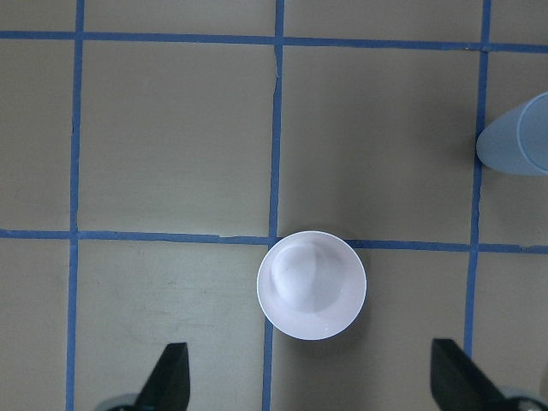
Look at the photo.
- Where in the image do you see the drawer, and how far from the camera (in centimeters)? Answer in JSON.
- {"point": null, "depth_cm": null}
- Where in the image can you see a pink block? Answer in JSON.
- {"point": null}
- Locate the pink bowl and estimate the distance from the camera (centimeters). Answer in JSON.
- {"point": [312, 284], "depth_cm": 47}
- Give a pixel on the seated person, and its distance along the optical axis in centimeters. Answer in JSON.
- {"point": null, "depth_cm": null}
